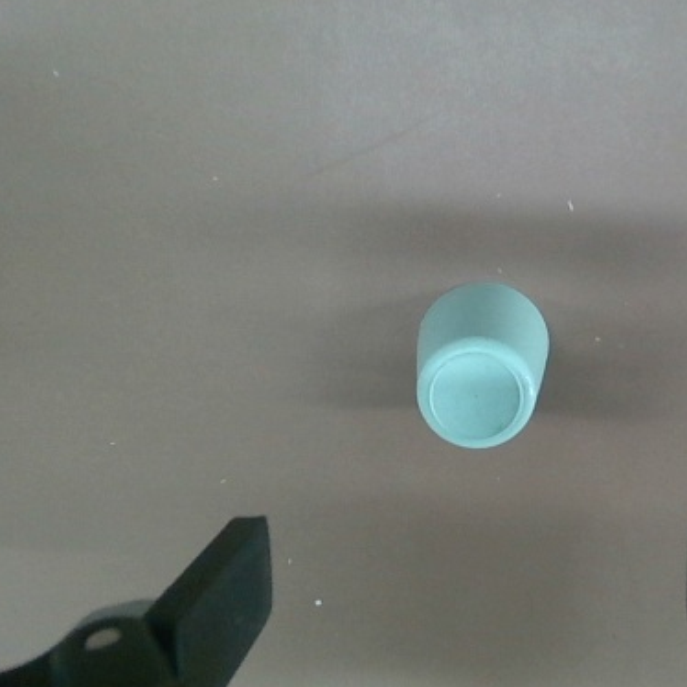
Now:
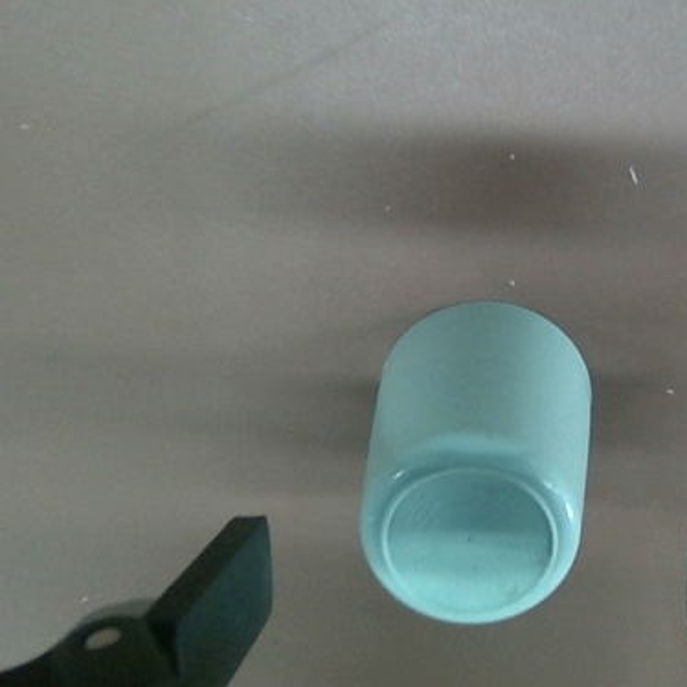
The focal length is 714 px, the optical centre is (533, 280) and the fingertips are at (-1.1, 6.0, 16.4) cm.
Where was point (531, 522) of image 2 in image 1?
[507, 383]
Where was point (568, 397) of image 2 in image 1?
[534, 336]
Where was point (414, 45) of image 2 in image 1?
[448, 132]
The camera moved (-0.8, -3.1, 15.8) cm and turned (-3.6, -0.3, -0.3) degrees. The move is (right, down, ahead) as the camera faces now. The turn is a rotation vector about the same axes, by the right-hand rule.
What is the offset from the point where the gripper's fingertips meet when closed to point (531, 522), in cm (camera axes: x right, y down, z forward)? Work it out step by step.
Match in image 1: (507, 383)
Lens distortion: small
Corrected for the turn = (507, 383) rotated by (3.6, 0.3, 0.3) degrees = (510, 337)
Disparity in y = 337 - 522 = -185 px
Pixels from centre = 337 - 280 = 57 px
Depth = (focal length * move down - pixels from centre * move ahead) / disparity = (714 * (-3.1) - 57 * 15.8) / (-185) = (-2213.4 - 900.6) / (-185) = -3114 / (-185) = 16.8 cm
Right of the camera = (x - centre x) * depth / focal length = (531 - 533) * 16.8 / 714 = 0.0 cm
Down from the camera = (y - centre y) * depth / focal length = (522 - 280) * 16.8 / 714 = 5.7 cm
From the fingertips = (right, down, depth) - fingertips = (0.0, 5.7, 16.8) - (-1.1, 6.0, 16.4) = (1.1, -0.3, 0.4) cm
Between the fingers? yes
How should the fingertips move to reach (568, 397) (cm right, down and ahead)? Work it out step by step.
Match in image 1: (534, 336)
Lens distortion: small
Corrected for the turn = (534, 336) rotated by (3.6, 0.3, 0.3) degrees = (538, 291)
Disparity in y = 291 - 397 = -106 px
Pixels from centre = 291 - 280 = 11 px
Depth = (focal length * move down - pixels from centre * move ahead) / disparity = (714 * (-3.1) - 11 * 15.8) / (-106) = (-2213.4 - 173.8) / (-106) = -2387.2 / (-106) = 22.5 cm
Right of the camera = (x - centre x) * depth / focal length = (568 - 533) * 22.5 / 714 = 1.1 cm
Down from the camera = (y - centre y) * depth / focal length = (397 - 280) * 22.5 / 714 = 3.7 cm
From the fingertips = (right, down, depth) - fingertips = (1.1, 3.7, 22.5) - (-1.1, 6.0, 16.4) = (2.2, -2.3, 6.1) cm
Between the fingers? no
